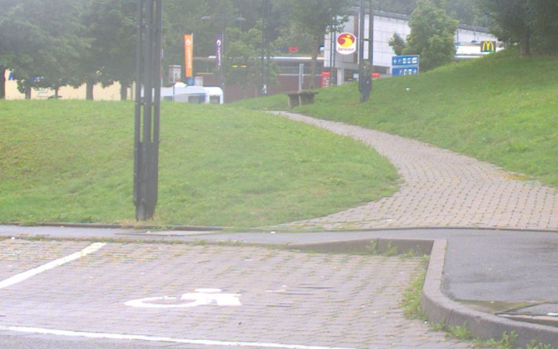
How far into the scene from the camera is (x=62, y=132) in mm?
29161

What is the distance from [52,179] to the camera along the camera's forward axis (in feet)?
89.6

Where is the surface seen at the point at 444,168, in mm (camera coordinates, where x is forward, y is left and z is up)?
(28207, -2245, 76)

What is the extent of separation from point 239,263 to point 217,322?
452cm

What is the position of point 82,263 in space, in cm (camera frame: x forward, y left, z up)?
(1906, 178, -81)

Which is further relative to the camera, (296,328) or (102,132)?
(102,132)

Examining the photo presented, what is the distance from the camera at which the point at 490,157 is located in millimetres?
31000

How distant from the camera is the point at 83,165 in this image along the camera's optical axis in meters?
27.5

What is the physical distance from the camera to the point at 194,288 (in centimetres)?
1676

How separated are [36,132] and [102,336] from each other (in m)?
15.9

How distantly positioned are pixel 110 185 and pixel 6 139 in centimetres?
364

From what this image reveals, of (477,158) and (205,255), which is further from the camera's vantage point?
(477,158)

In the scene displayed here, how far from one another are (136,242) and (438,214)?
3653 millimetres

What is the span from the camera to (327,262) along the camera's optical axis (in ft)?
61.4

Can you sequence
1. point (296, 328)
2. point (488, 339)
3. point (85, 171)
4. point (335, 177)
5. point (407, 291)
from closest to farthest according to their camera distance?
point (488, 339), point (296, 328), point (407, 291), point (335, 177), point (85, 171)

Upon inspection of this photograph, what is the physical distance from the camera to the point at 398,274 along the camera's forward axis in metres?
17.6

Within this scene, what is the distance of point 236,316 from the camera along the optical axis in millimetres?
14852

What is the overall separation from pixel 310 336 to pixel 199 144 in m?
14.3

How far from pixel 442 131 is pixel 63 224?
14.0m

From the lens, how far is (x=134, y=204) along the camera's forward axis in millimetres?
25059

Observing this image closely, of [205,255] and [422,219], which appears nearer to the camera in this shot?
[205,255]

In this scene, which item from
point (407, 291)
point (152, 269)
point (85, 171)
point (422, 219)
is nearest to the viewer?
point (407, 291)

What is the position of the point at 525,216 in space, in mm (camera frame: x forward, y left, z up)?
(21887, -2589, -444)
